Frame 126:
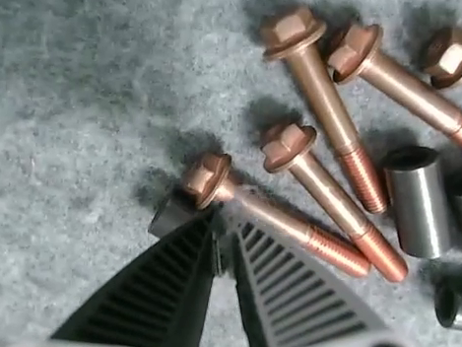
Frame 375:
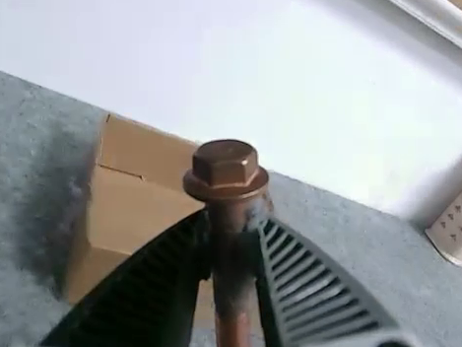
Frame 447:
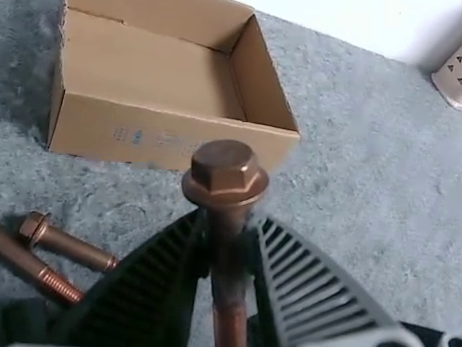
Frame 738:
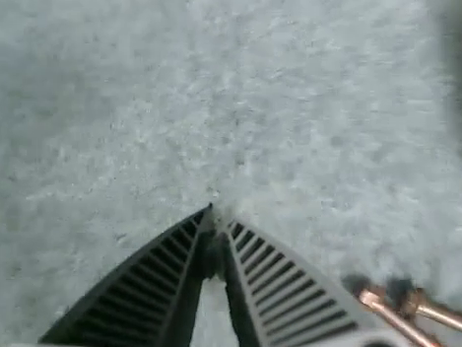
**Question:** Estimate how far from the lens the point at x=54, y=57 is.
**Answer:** 33.0 cm

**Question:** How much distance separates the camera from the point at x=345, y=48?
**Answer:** 29.4 cm

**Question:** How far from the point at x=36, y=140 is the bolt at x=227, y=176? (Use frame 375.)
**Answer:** 32.1 cm

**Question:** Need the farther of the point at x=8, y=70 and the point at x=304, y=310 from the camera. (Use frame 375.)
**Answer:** the point at x=8, y=70

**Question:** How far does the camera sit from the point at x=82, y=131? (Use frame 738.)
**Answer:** 32.1 cm

